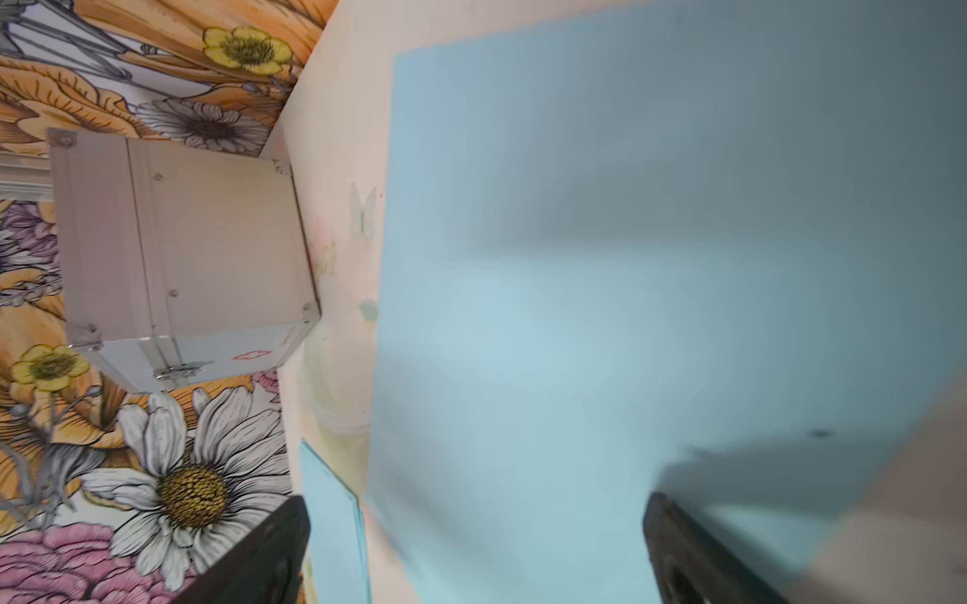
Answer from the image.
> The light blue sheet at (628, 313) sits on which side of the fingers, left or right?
right
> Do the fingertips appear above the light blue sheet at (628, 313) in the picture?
no
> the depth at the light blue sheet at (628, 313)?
approx. 0.103 meters
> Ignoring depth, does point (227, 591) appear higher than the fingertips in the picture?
no
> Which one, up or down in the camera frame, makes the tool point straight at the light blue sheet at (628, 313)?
up
